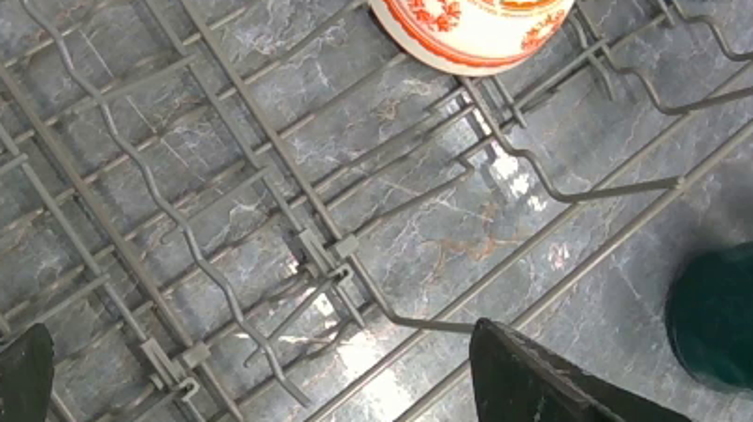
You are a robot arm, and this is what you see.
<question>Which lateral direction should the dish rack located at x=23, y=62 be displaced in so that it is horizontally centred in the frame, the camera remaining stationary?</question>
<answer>Right.</answer>
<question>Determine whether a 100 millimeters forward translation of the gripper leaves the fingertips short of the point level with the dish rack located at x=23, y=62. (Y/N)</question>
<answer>Y.</answer>
